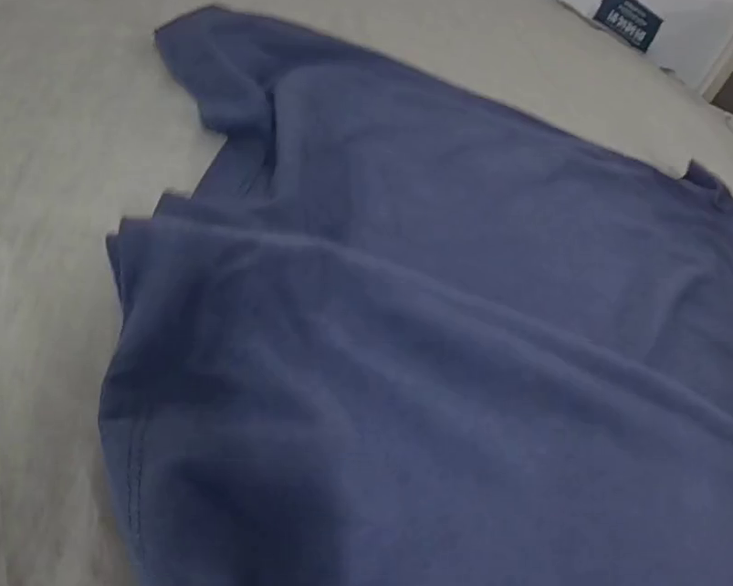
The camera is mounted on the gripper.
range to the surface at <320, 577>:
135 mm
which nearer the surface at <367, 490> vs the surface at <547, 117>:
The surface at <367, 490>
depth to the surface at <329, 78>:
268 mm
the surface at <438, 342> distance from lens:
194 mm
the surface at <602, 220> depth estimate:
315 mm
the surface at <583, 365> observed depth:
227 mm
d(the surface at <329, 78>, the surface at <438, 342>):
156 mm
